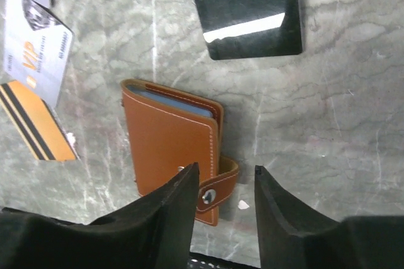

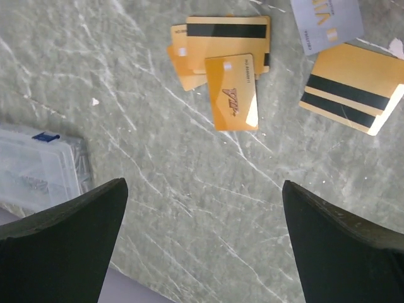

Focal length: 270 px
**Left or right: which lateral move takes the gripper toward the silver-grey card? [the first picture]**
left

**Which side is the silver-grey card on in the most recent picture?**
right

